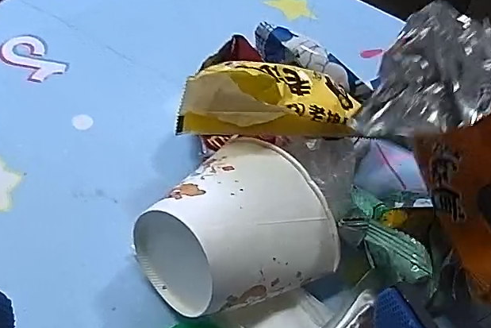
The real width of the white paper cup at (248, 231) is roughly 9.0cm.
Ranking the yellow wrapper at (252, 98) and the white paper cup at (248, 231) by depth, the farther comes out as the yellow wrapper.
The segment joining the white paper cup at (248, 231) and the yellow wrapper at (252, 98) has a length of 6.7cm.
